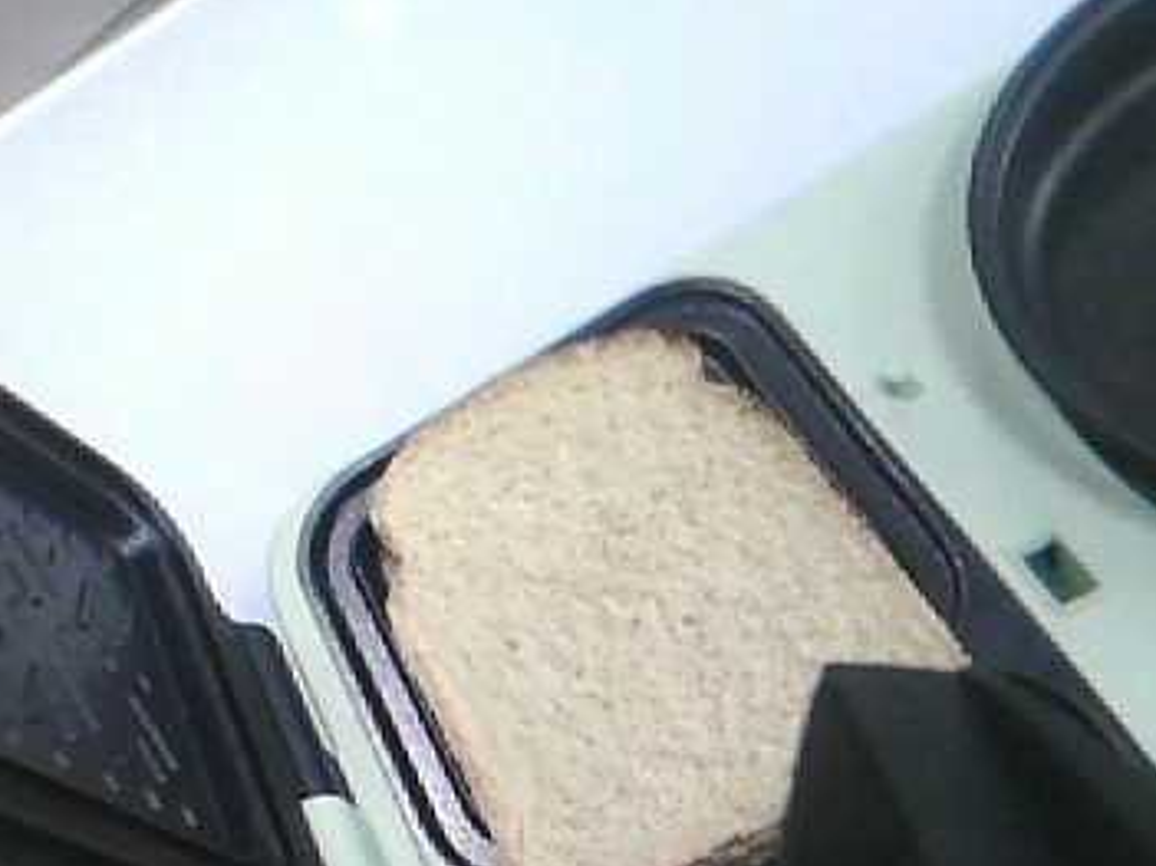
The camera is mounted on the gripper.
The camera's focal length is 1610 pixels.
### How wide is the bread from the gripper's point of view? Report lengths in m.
0.102

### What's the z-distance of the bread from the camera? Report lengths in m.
0.364

